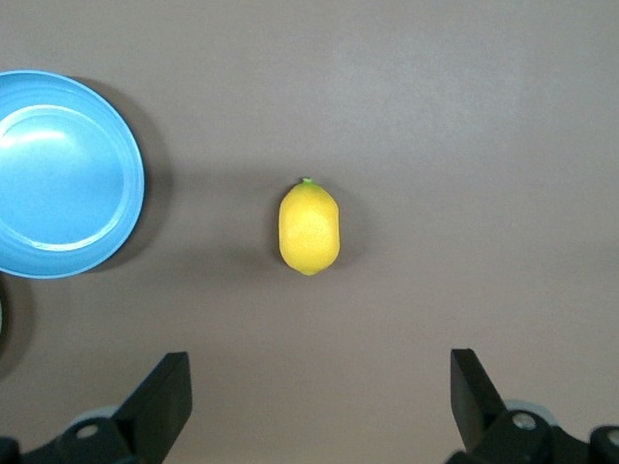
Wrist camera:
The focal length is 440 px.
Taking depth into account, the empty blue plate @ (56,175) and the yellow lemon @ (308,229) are 10.1 in apart.
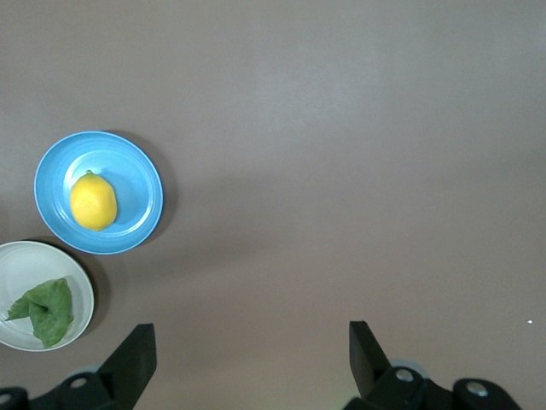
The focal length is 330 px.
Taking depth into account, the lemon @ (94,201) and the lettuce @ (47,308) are 9.0 in apart.
